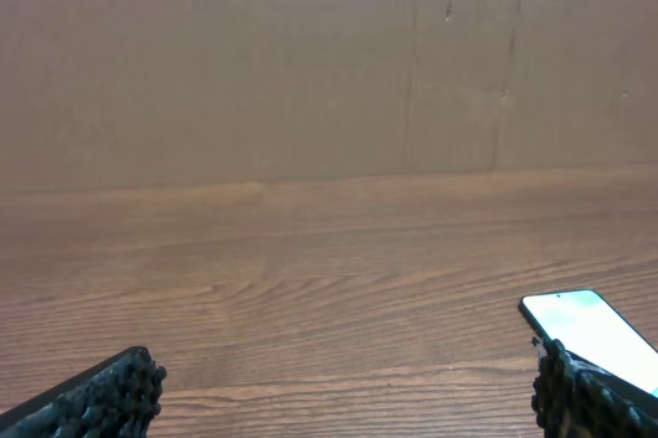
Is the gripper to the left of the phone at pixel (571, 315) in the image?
yes
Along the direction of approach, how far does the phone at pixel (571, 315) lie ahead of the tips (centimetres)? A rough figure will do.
Approximately 20 centimetres.
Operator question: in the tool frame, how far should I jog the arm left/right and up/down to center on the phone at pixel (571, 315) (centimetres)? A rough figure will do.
19 centimetres right and 15 centimetres down.
